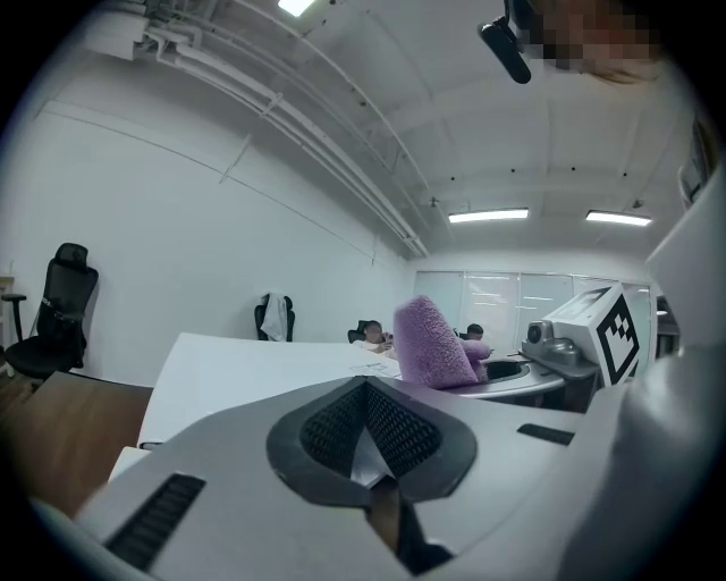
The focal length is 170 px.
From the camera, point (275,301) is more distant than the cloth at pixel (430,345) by 5.0 ft.
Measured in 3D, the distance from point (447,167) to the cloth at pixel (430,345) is 11.5 ft.
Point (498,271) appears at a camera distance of 9.4 ft.
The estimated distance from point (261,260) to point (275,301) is 1.5 ft.
